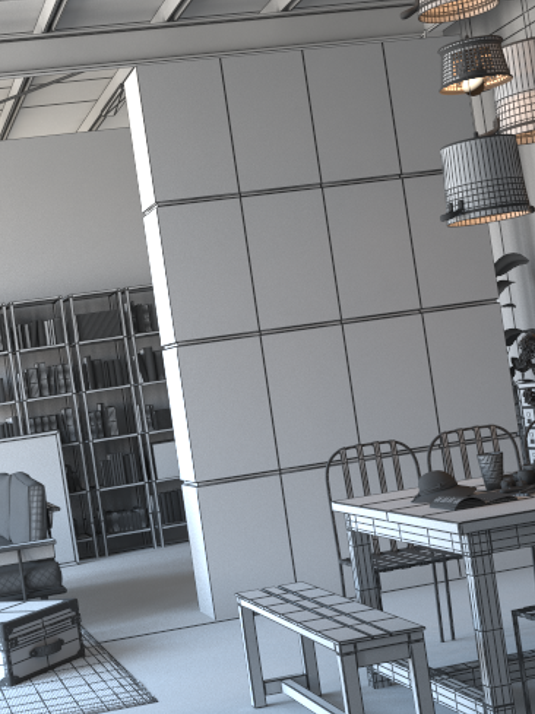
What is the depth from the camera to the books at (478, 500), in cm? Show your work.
Edge pixels: (429, 507), (515, 496)
Real size across the view ≈ 31.8 cm
Size in the image = √((515 - 429)² + (507 - 496)²) = 87 px
Focal length ≈ 1300 px
Distance from the camera = focal length · real size / size in the image = 1300 · 31.8 / 87 = 475.2 cm
